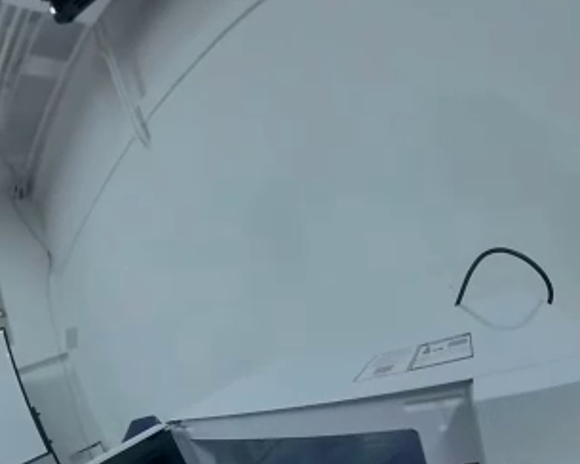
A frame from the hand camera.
Question: How far is pixel (x=523, y=141) from where the picture was taken? Reply in plain English.
Answer: Pixel (x=523, y=141) has a depth from the camera of 21.0 inches.

Question: How far is pixel (x=204, y=356) from where the picture was taken? Reply in plain English.
Answer: Pixel (x=204, y=356) has a depth from the camera of 39.1 inches.

Question: How far is pixel (x=489, y=217) from where the picture was taken? Reply in plain English.
Answer: Pixel (x=489, y=217) has a depth from the camera of 22.1 inches.

Question: How far is pixel (x=84, y=189) from where the picture was taken? Reply in plain English.
Answer: Pixel (x=84, y=189) has a depth from the camera of 61.4 inches.

